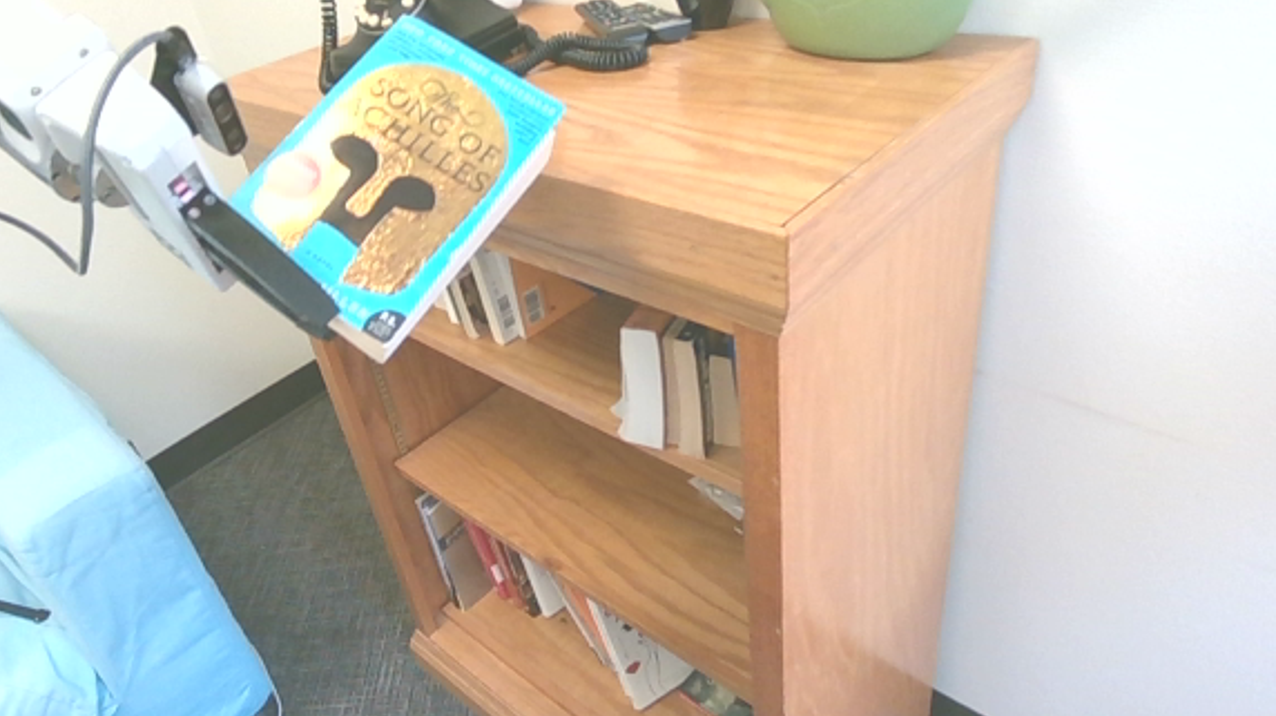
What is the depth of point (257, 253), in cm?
50.2
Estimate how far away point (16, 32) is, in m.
0.505
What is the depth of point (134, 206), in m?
0.560
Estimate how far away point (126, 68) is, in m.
0.445
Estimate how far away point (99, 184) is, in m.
0.528
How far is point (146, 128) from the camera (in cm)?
43.5
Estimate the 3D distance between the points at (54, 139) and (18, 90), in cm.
3.3
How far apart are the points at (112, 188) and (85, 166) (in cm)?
3.0
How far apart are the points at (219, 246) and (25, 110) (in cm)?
11.7
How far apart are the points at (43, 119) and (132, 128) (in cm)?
6.3
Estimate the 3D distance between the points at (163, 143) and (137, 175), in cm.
2.4
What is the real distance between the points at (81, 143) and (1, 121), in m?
0.054
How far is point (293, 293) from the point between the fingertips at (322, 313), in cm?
2.4
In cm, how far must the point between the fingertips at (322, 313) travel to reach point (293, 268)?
3.2
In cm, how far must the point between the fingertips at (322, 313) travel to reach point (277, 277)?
3.4
